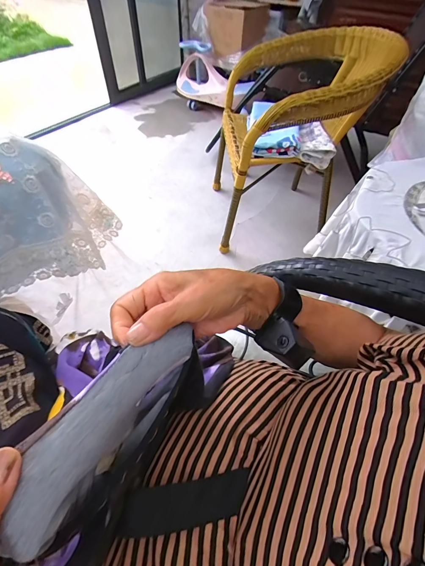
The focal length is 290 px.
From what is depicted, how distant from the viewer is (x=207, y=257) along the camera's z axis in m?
1.34

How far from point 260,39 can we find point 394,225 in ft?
6.79

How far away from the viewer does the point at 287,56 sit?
118.5 centimetres

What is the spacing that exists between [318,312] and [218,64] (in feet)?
7.46

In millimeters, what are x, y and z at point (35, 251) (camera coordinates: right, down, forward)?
(-274, -48, 449)

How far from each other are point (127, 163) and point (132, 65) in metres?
1.11

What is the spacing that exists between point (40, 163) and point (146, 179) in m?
1.30

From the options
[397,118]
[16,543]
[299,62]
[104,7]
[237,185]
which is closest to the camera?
[16,543]

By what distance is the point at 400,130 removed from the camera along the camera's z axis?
0.89m

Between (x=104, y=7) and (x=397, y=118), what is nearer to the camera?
(x=397, y=118)

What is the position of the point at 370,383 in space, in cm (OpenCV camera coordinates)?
(12.9, 8.2, 23.7)

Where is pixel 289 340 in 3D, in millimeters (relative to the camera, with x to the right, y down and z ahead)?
(67, 51, 254)

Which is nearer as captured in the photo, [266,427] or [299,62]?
[266,427]

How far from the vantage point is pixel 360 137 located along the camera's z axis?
5.038 ft

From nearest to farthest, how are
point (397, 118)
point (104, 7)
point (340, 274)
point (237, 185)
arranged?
point (340, 274)
point (237, 185)
point (397, 118)
point (104, 7)

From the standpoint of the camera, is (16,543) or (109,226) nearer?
(16,543)

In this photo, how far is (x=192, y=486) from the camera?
0.798 feet

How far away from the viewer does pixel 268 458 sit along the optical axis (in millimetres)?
254

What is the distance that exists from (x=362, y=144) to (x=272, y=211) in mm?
651

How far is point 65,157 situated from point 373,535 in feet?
7.36

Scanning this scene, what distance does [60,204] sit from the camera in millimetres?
468

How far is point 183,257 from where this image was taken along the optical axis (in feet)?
4.37

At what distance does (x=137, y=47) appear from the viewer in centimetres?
221.3
